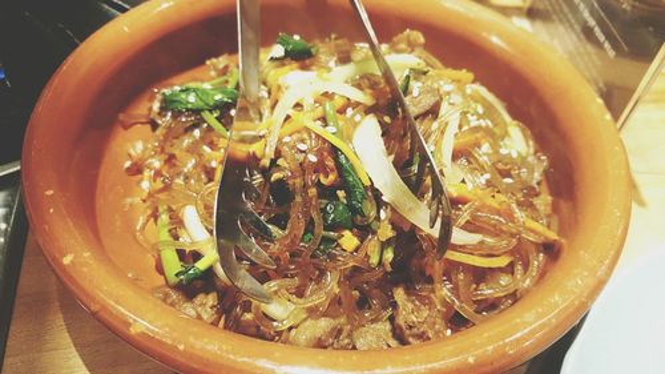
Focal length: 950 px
[request] In three-dimensional space, how far apart are the sliced beef located at column 321, row 333 and the sliced onion located at column 395, row 184?
(A) 0.06 meters
(B) 0.03 meters
[reply] A
[request] Length of the sliced onion located at column 395, row 184?
(A) 0.20 meters
(B) 0.06 meters
(C) 0.11 meters
[reply] B
